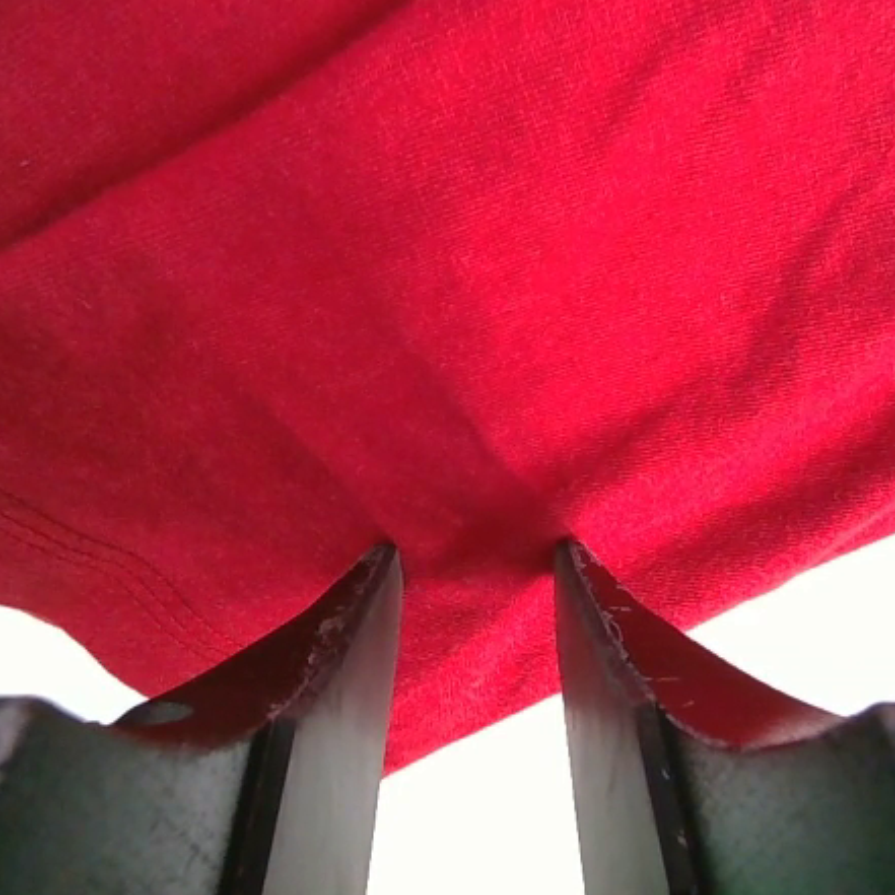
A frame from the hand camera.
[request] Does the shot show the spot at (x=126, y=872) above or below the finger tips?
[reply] below
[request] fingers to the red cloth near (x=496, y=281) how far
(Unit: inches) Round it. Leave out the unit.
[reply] 2
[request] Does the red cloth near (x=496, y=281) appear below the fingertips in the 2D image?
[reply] no
